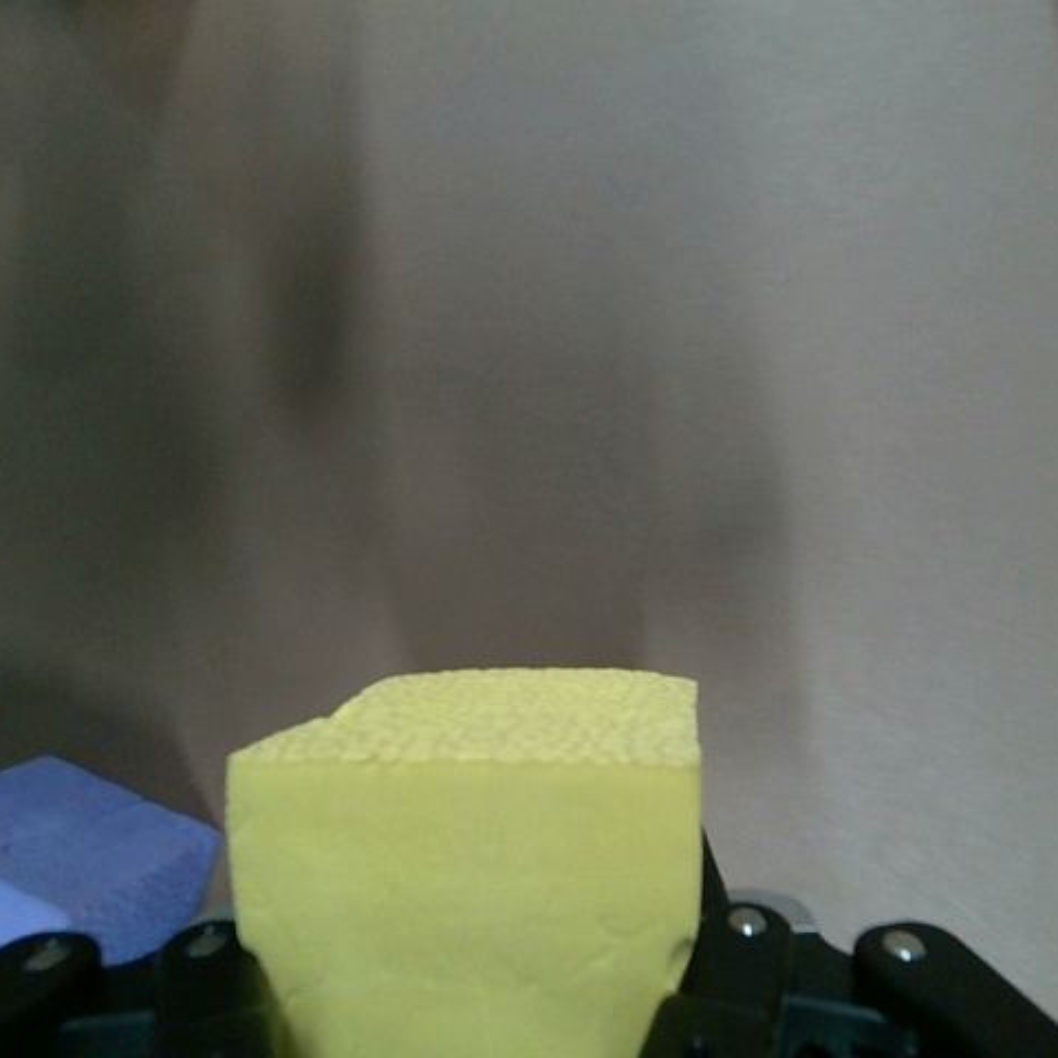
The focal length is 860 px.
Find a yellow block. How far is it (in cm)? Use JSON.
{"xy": [468, 849], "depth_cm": 9.7}
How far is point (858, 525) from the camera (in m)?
0.214
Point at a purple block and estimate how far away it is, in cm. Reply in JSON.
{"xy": [36, 847], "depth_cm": 20.3}
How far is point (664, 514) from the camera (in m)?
0.223
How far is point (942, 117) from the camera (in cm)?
21.4
